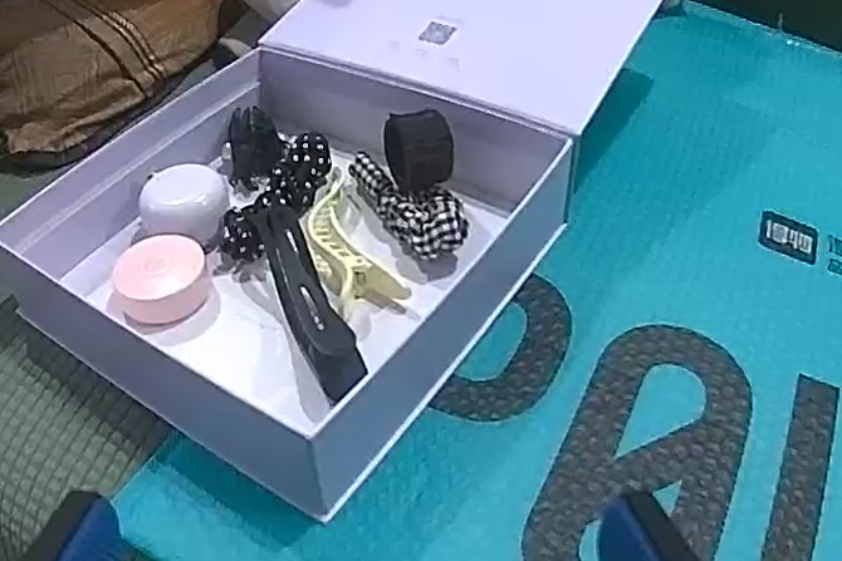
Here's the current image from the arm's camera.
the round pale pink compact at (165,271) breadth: 0.051 meters
